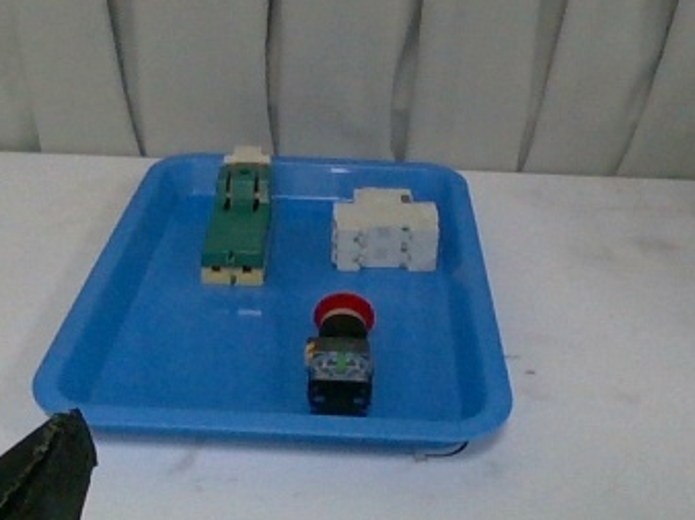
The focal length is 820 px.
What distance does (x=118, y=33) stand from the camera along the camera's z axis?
26.95 inches

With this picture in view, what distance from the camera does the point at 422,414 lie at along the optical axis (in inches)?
18.95

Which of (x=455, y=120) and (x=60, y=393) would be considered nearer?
(x=60, y=393)

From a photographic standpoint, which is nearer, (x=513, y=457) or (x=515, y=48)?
(x=513, y=457)

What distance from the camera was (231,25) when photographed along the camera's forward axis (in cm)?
66.4

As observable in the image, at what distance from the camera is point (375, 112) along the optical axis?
70.8 cm

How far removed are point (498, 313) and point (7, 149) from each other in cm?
47.2

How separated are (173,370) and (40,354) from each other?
8.8cm

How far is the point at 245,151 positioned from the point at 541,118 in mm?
256

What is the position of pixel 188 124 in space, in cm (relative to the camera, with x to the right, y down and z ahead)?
(-14.1, -12.0, 72.2)

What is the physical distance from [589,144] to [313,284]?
0.302 meters

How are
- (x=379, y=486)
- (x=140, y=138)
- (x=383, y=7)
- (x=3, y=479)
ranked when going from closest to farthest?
(x=3, y=479) < (x=379, y=486) < (x=383, y=7) < (x=140, y=138)

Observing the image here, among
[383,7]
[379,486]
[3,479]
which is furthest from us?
[383,7]

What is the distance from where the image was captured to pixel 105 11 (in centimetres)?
66.2

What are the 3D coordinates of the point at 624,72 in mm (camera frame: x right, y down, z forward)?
(230, -156, 683)

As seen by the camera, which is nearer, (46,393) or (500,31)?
(46,393)

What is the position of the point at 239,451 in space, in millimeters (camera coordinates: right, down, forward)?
(-59, 105, 452)

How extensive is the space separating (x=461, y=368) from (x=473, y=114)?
0.281 m

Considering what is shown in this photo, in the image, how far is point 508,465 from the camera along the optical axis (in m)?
0.451

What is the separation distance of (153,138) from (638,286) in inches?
16.75

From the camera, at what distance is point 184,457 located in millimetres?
447

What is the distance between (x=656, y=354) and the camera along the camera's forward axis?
53.8cm

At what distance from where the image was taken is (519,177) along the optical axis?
0.746 metres
